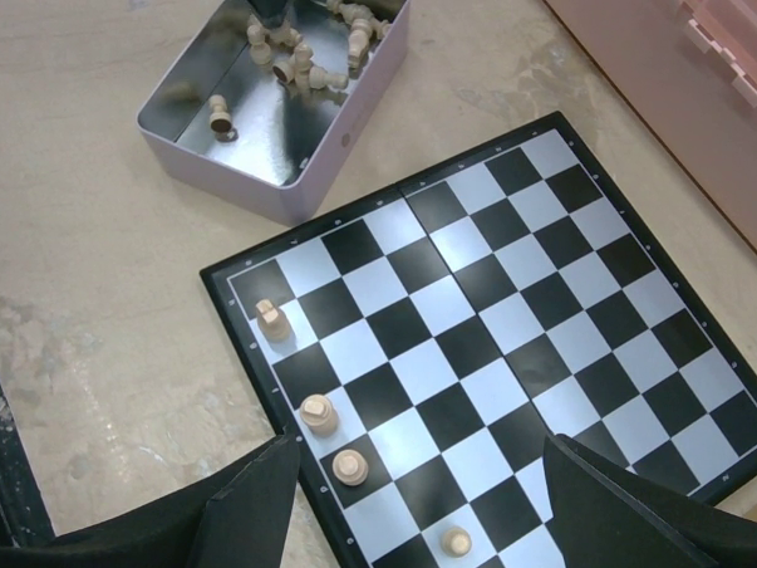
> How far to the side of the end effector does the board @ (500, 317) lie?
0.050 m right
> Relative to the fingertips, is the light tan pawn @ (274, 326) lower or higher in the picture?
Higher
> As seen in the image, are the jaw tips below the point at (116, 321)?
Yep
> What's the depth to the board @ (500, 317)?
0.352 m
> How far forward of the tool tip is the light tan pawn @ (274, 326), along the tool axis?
0.141 m
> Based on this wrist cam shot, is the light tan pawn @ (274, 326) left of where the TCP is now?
Yep
